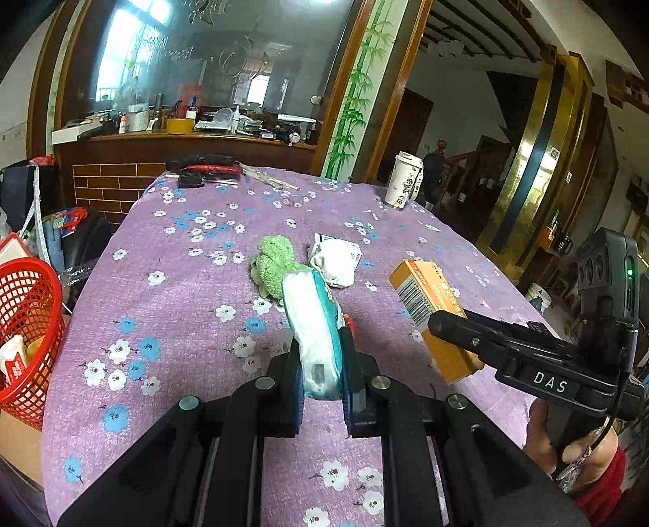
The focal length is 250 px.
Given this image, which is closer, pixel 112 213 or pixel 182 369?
pixel 182 369

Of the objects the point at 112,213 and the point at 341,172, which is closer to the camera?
the point at 112,213

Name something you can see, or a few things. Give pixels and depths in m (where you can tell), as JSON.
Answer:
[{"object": "green rag", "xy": [273, 262], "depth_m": 0.268}, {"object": "teal-and-white tissue pack", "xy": [314, 324], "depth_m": 0.104}, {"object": "bamboo-painted pillar", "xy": [357, 88], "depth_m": 0.898}, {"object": "purple floral worktop", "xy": [182, 292], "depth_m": 0.257}, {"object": "red mesh basket", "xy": [24, 324]}]

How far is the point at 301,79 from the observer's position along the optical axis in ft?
2.70

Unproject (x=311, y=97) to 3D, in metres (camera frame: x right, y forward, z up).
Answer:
(-0.047, 0.887, 0.744)

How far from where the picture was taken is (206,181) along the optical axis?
54.6 cm

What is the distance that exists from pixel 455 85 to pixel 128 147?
566.5cm

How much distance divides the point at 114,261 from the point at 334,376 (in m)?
0.33

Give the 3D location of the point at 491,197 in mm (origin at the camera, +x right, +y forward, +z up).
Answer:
(2417, 2860, 1047)

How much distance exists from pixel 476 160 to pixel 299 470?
13.004 feet

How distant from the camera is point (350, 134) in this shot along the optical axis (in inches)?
40.82

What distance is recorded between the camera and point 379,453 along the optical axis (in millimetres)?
168

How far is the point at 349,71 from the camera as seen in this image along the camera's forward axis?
0.73 meters

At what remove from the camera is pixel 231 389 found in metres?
0.19

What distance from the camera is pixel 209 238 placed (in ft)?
1.18

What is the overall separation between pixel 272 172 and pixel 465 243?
63.5cm

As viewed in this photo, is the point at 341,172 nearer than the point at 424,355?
No

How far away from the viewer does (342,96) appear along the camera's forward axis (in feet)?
2.60
